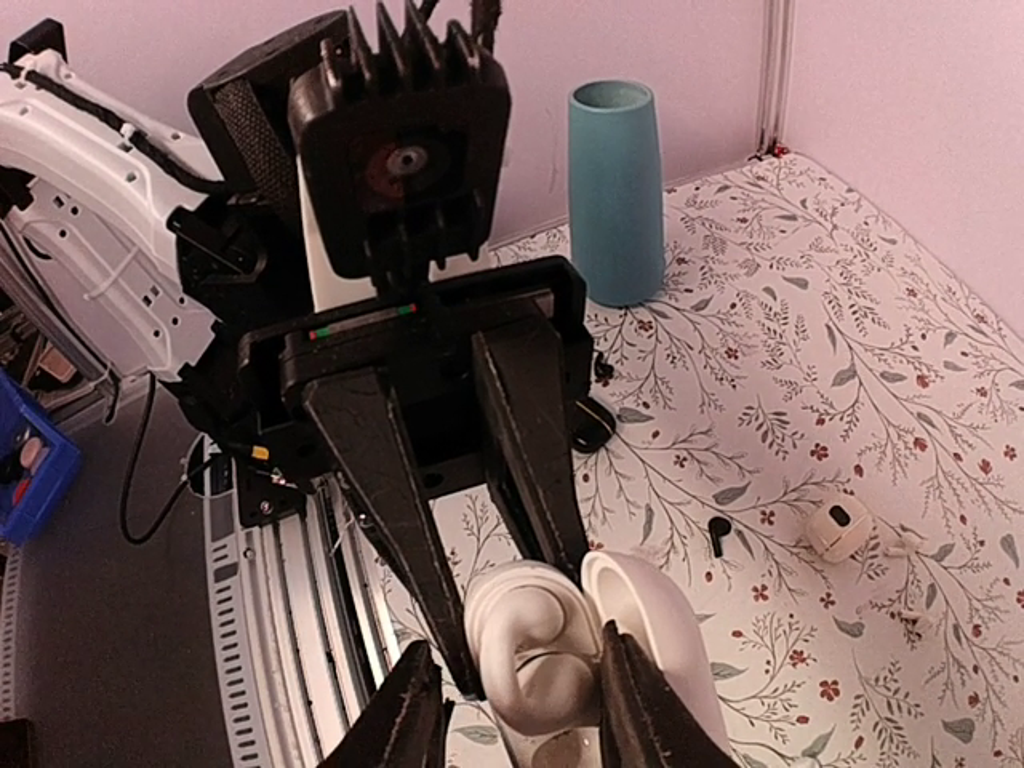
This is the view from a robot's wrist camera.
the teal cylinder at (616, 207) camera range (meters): 0.454
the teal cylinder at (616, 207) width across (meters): 0.082
